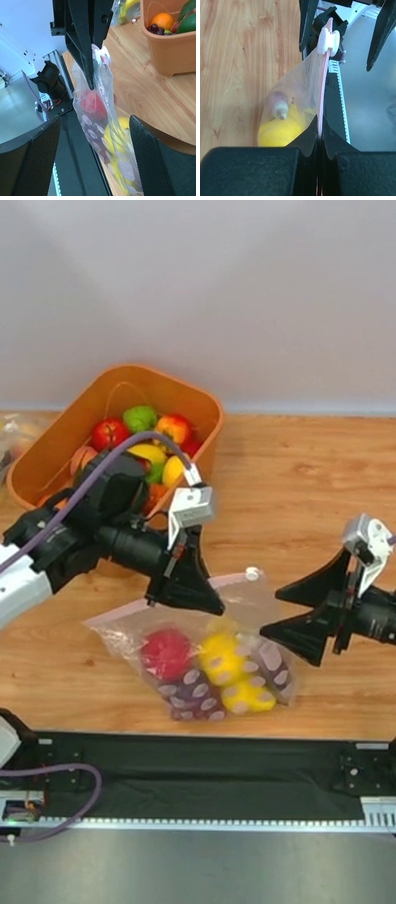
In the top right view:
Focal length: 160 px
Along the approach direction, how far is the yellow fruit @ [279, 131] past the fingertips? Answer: 38 millimeters
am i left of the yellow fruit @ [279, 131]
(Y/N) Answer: N
